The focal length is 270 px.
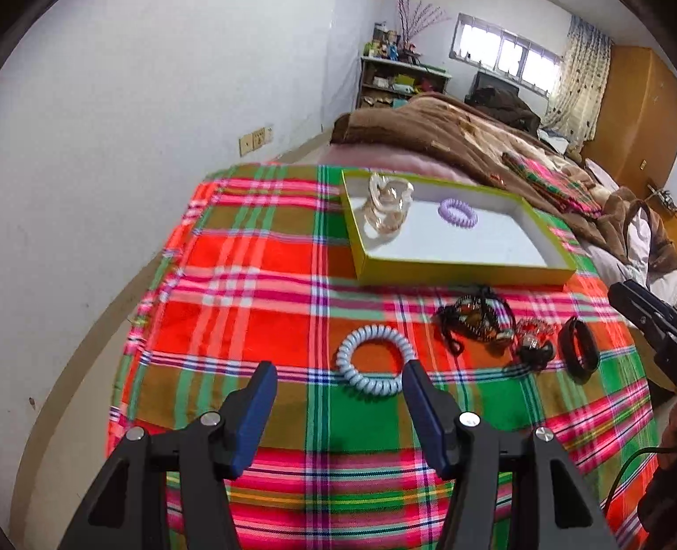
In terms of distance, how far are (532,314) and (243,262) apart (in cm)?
27.9

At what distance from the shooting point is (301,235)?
0.26 meters

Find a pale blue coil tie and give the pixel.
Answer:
(373, 360)

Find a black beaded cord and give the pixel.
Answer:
[474,321]

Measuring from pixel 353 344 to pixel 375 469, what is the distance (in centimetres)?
8.5

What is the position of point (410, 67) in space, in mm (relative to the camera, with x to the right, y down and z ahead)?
(579, -1697, 1673)

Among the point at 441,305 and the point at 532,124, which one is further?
the point at 532,124

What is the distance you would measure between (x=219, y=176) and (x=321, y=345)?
27.8cm

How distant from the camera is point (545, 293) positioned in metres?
0.24

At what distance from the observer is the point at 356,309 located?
203 millimetres

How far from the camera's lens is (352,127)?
50.0 centimetres

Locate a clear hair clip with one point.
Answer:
[386,204]

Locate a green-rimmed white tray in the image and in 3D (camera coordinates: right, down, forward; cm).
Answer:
(456,274), at (10.2, -0.1, 21.9)

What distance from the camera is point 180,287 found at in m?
0.19

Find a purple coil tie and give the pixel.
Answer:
[458, 212]

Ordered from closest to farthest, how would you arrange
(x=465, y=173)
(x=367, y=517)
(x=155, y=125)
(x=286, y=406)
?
1. (x=367, y=517)
2. (x=286, y=406)
3. (x=465, y=173)
4. (x=155, y=125)

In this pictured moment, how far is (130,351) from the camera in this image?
6.06 inches

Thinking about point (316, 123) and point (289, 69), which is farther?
point (316, 123)

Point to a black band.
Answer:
(579, 350)

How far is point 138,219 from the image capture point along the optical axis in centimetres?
66.9

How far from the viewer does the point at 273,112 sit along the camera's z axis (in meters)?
1.11

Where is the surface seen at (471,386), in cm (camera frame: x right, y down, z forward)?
(9.7, 7.9, 16.7)

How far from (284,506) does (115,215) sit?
830 mm
